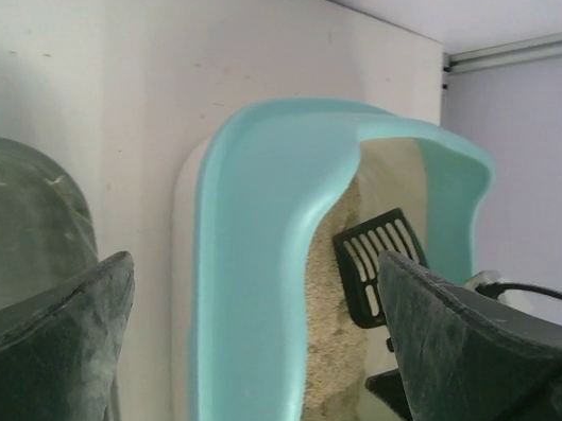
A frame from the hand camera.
How far does pixel 375,162 lie from the point of view of this shot?
About 52.1 cm
How far does pixel 162,417 lie from the point of view of this shot?
About 37.8 cm
How far does pixel 414,242 lie from the point of view of this shot?
About 49.2 cm
How far does pixel 435,382 lie from the point of view of this shot?
About 10.5 cm
How far does pixel 350,297 lie from the point of view of this shot?
About 52.9 cm
How far does pixel 345,195 lie from the point of view of this shot?
About 52.8 cm
At what distance from the camera does pixel 176,403 appear?
About 36.9 cm
